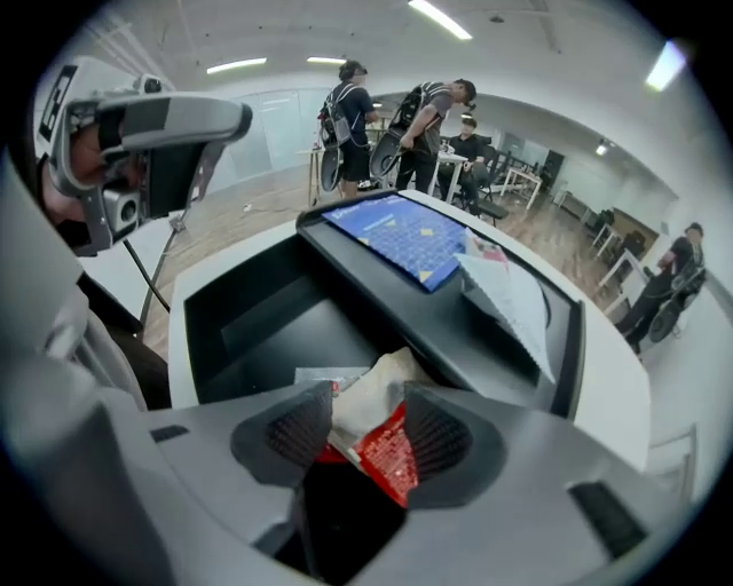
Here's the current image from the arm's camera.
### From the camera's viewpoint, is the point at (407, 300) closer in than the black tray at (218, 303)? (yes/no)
yes

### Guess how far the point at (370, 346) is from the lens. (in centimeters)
14

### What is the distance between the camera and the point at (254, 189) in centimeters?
283

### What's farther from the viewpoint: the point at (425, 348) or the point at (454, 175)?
point at (454, 175)

